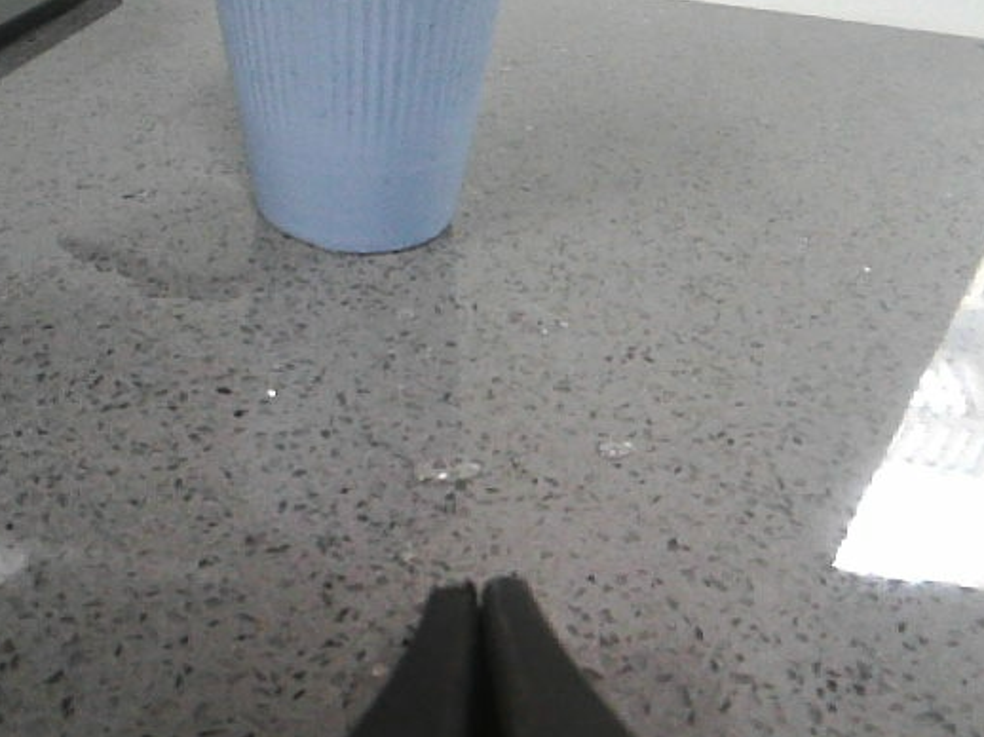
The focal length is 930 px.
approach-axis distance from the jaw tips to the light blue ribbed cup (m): 0.13
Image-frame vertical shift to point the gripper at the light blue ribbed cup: up
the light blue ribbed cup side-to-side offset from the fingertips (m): 0.03 left
